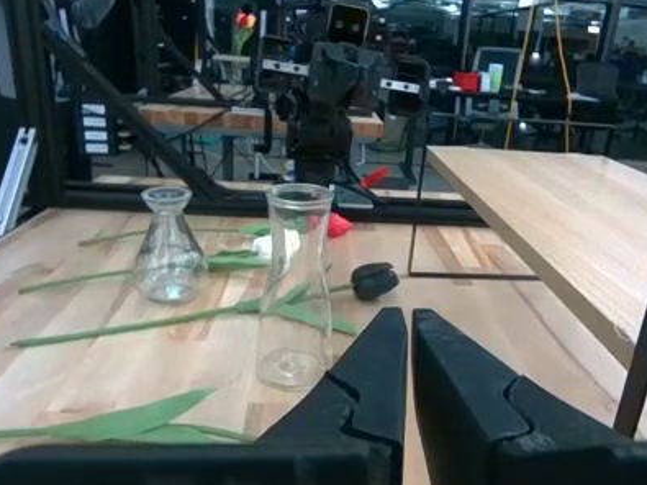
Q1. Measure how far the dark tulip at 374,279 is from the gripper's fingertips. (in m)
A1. about 0.412 m

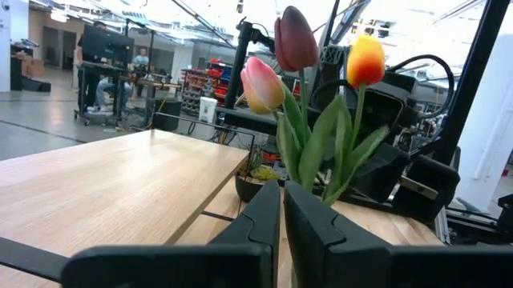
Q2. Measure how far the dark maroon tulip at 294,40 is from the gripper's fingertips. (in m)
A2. about 0.118 m

